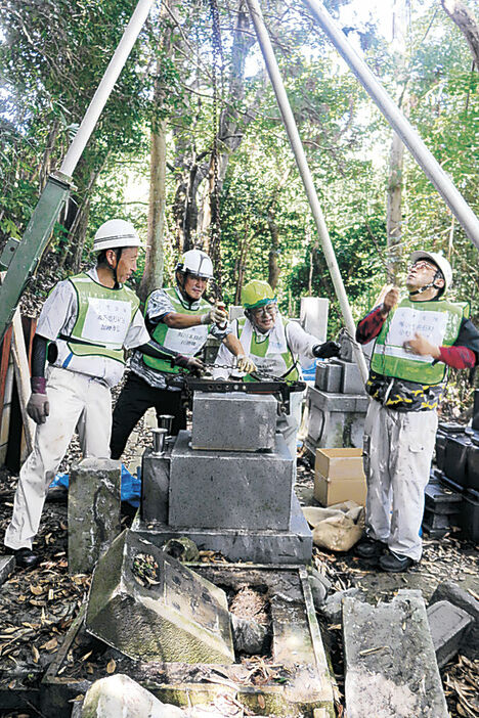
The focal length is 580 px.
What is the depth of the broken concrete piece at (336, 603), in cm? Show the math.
Edges: (357, 588), (331, 623)
Physical size ≈ 27.0 cm
Apparent size = √((357 - 331)² + (623 - 588)²) = 44 px
Depth = focal length × physical size / apparent size = 580 × 27.0 / 44 = 355.9 cm
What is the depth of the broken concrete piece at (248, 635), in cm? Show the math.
Edges: (250, 619), (250, 655)
Physical size ≈ 18.4 cm
Apparent size = 655 - 619 = 36 px
Depth = focal length × physical size / apparent size = 580 × 18.4 / 36 = 296.4 cm
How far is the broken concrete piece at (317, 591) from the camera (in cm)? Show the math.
Edges: (313, 573), (321, 608)
Physical size ≈ 22.6 cm
Apparent size = √((321 - 313)² + (608 - 573)²) = 36 px
Depth = focal length × physical size / apparent size = 580 × 22.6 / 36 = 364.1 cm
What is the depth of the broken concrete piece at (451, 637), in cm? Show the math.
Edges: (442, 600), (442, 667)
Physical size ≈ 40.0 cm
Apparent size = 667 - 600 = 67 px
Depth = focal length × physical size / apparent size = 580 × 40.0 / 67 = 346.3 cm
